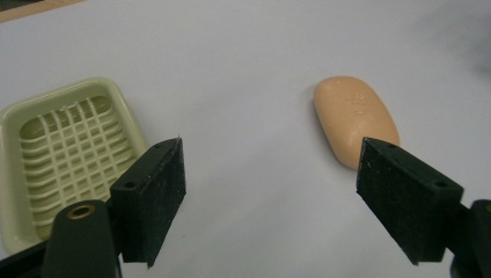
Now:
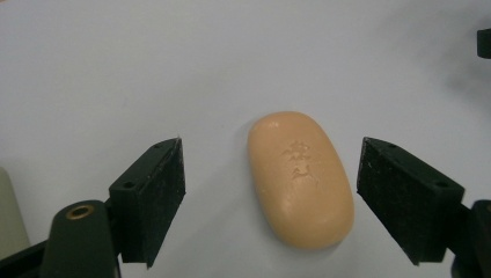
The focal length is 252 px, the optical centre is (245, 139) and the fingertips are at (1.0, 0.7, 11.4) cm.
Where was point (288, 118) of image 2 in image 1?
[346, 79]
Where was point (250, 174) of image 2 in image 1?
[314, 121]
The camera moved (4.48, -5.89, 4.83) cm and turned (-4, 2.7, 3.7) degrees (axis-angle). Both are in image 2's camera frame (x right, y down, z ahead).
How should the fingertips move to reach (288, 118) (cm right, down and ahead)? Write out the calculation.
Same point in image 1: (346, 79)
Lens distortion: small
Corrected for the turn = (346, 79) rotated by (4, -2.7, -3.7) degrees = (330, 55)
Shift in y = 55 − 118 = -63 px
Pixels from centre = 55 − 139 = -84 px
Depth = (focal length × move down − pixels from centre × move ahead) ÷ shift = (252 × (-5.89) − (-84) × 4.83) ÷ (-63) = (-1484.28 − (-405.72)) ÷ (-63) = -1078.56 ÷ (-63) = 17.1 cm
Right of the camera = (x − centre x) × depth ÷ focal length = (288 − 245) × 17.1 ÷ 252 = 2.9 cm
Down from the camera = (y − centre y) × depth ÷ focal length = (118 − 139) × 17.1 ÷ 252 = -1.4 cm
From the fingertips = (right, down, depth) − fingertips = (2.9, -1.4, 17.1) − (1.0, 0.7, 11.4) = (1.9, -2.1, 5.7) cm
Between the fingers? no
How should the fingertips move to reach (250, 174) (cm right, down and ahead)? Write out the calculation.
Same point in image 1: (314, 121)
Lens distortion: small
Corrected for the turn = (314, 121) rotated by (4, -2.7, -3.7) degrees = (300, 99)
Shift in y = 99 − 174 = -75 px
Pixels from centre = 99 − 139 = -40 px
Depth = (focal length × move down − pixels from centre × move ahead) ÷ shift = (252 × (-5.89) − (-40) × 4.83) ÷ (-75) = (-1484.28 − (-193.2)) ÷ (-75) = -1291.08 ÷ (-75) = 17.2 cm
Right of the camera = (x − centre x) × depth ÷ focal length = (250 − 245) × 17.2 ÷ 252 = 0.3 cm
Down from the camera = (y − centre y) × depth ÷ focal length = (174 − 139) × 17.2 ÷ 252 = 2.4 cm
From the fingertips = (right, down, depth) − fingertips = (0.3, 2.4, 17.2) − (1.0, 0.7, 11.4) = (-0.7, 1.7, 5.8) cm
Between the fingers? no
